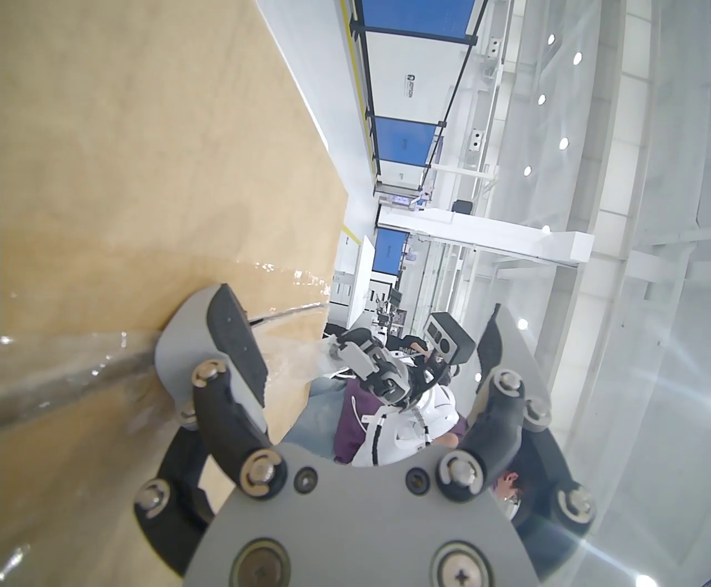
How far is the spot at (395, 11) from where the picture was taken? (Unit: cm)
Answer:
210.0 centimetres
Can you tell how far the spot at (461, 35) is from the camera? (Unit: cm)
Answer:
218.9 centimetres
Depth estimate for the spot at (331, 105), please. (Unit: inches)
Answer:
93.7 inches
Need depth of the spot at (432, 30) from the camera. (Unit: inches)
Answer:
87.0 inches
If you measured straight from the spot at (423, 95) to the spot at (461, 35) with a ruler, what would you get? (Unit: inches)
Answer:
37.1 inches
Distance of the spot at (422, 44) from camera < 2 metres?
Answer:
Nope
